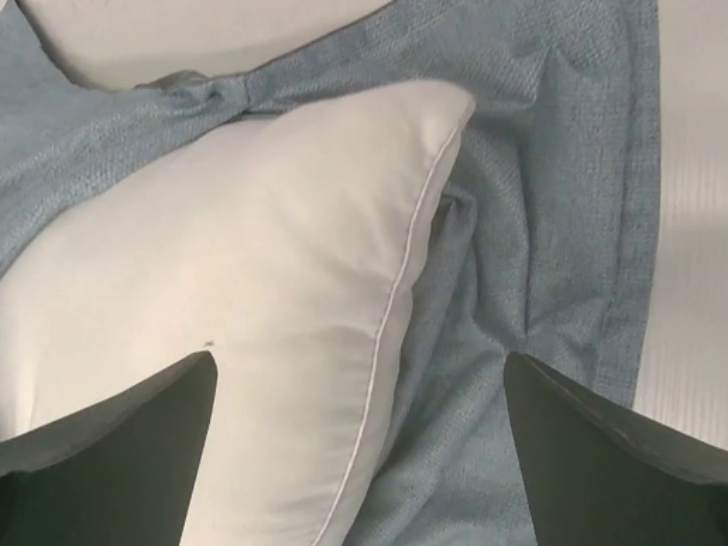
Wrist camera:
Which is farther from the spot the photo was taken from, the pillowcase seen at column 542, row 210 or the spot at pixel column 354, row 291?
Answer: Farther: the pillowcase seen at column 542, row 210
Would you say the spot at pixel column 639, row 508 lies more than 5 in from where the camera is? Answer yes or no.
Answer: No
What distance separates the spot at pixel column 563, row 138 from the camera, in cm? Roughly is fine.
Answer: 30 cm, roughly.
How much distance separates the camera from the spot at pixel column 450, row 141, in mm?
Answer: That's 230 mm.
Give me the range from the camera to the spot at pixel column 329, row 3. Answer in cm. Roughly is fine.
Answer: Looks like 39 cm.
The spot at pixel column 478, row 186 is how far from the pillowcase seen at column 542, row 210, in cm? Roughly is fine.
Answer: It's about 4 cm.
